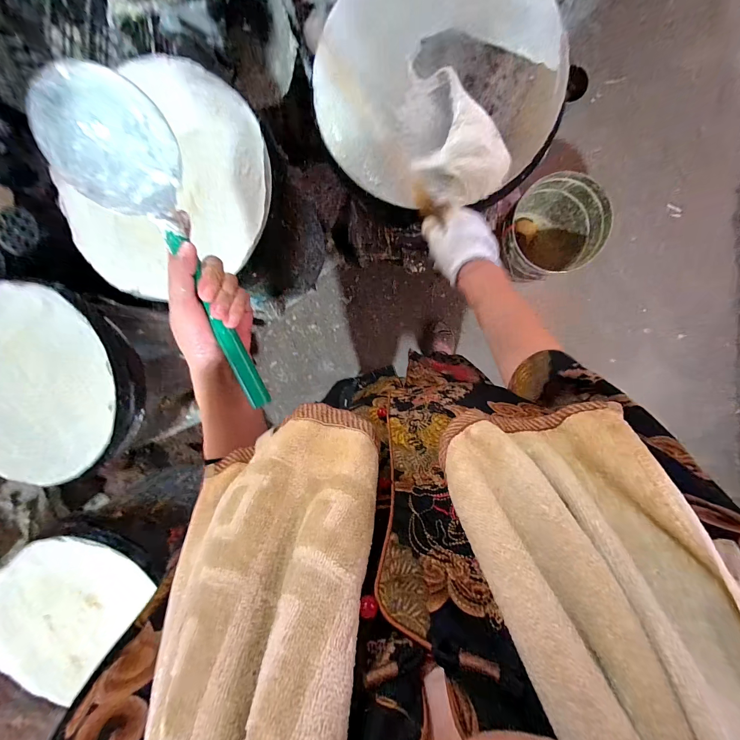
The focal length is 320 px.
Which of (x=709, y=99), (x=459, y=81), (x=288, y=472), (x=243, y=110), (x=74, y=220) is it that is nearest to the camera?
(x=288, y=472)

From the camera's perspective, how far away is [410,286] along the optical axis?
1.399 m

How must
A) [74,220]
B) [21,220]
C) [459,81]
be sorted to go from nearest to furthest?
[459,81] → [74,220] → [21,220]

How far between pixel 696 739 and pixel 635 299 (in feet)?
5.114

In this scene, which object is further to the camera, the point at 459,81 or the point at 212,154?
the point at 212,154

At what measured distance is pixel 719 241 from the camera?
1.168 metres

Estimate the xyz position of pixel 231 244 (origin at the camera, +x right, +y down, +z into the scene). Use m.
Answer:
(-0.237, -0.215, 0.548)

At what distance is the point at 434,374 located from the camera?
1.678ft

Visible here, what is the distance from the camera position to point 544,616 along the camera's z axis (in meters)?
0.131

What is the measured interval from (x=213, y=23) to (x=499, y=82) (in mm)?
719

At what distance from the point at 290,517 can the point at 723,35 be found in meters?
2.136

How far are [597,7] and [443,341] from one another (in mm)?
1494

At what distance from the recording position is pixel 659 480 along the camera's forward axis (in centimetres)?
18.0

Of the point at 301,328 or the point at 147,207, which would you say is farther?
the point at 301,328

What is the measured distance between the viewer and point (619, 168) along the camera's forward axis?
1293 millimetres

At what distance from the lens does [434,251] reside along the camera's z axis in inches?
18.11

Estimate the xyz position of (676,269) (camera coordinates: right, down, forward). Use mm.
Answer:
(1144, -375, 1199)

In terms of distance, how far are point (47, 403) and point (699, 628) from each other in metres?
1.004

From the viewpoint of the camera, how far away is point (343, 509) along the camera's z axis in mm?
188

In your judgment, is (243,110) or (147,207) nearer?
(147,207)

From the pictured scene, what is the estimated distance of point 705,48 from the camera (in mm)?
1220

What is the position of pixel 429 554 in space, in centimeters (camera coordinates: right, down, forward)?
(3.5, 10.8, 18.8)

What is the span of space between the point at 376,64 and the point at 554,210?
98.9 cm
